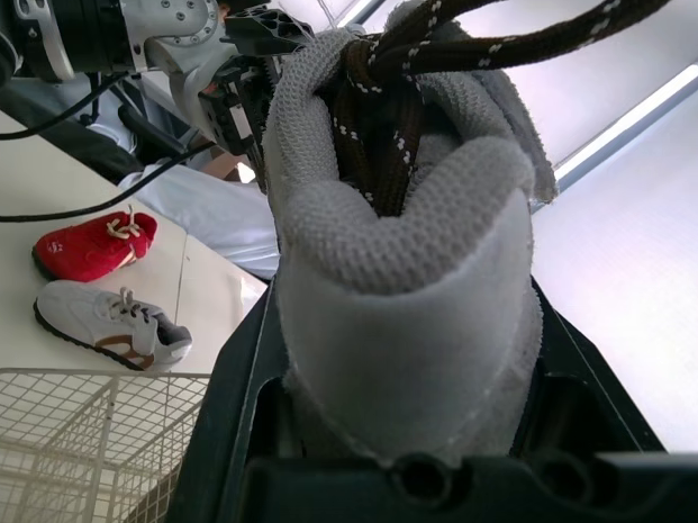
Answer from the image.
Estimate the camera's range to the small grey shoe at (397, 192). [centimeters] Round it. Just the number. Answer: 7
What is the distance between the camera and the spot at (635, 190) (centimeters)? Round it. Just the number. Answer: 95
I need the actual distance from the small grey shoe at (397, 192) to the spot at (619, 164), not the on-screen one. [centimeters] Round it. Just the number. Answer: 113
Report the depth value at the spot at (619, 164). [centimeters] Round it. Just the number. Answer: 99
